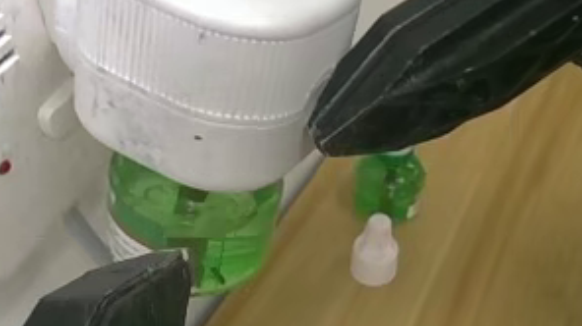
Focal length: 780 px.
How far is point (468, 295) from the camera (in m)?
0.442
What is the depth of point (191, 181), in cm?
16.0
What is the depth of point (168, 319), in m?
0.093
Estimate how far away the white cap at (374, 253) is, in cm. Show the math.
Actual size ≈ 4.2 cm
Opposite edges: (374, 215), (374, 287)
Apparent size = 287 - 215 = 72 px
Distance = focal length · actual size / apparent size = 780 · 4.2 / 72 = 45.5 cm
